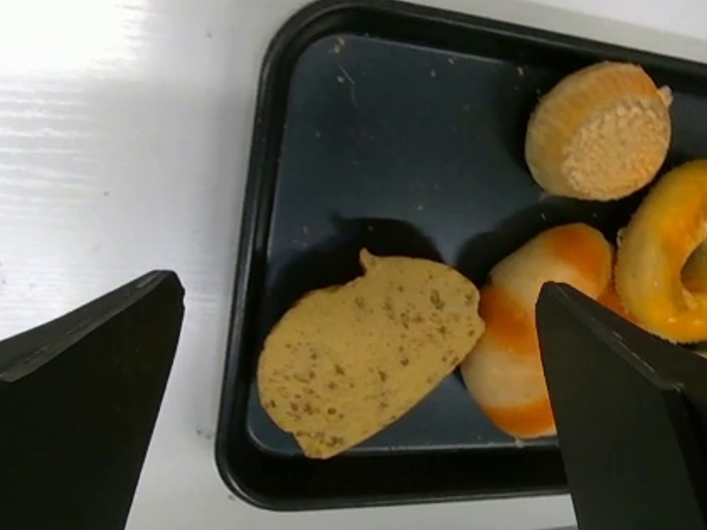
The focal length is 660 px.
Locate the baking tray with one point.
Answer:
(248, 312)

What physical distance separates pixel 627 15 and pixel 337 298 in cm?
19.3

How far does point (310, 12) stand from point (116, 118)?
89mm

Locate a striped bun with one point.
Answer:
[526,328]

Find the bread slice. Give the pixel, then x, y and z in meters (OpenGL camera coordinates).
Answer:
[357,354], at (0.002, -0.040, -0.303)

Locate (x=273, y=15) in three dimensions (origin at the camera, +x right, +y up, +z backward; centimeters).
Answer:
(-3.3, 10.2, -26.5)

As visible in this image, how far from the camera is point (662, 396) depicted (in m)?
0.082

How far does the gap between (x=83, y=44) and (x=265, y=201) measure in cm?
9.3

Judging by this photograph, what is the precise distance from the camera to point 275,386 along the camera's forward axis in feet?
0.978

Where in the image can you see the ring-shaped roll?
[699, 248]

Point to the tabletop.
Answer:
(63, 143)

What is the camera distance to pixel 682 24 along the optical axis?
31.2cm

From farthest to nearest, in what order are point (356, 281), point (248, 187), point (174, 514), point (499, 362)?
point (174, 514), point (499, 362), point (356, 281), point (248, 187)

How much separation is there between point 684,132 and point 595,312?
26.3 cm

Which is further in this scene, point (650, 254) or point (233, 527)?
point (233, 527)

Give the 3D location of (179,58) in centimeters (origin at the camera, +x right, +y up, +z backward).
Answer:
(-7.0, 8.3, -26.2)

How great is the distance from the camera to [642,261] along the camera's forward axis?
307mm

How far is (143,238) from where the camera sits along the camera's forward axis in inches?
11.21

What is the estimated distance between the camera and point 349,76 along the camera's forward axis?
28.1cm

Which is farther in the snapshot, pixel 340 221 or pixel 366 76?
pixel 340 221

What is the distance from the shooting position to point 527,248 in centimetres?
32.1

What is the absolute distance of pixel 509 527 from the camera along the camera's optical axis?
0.402 metres
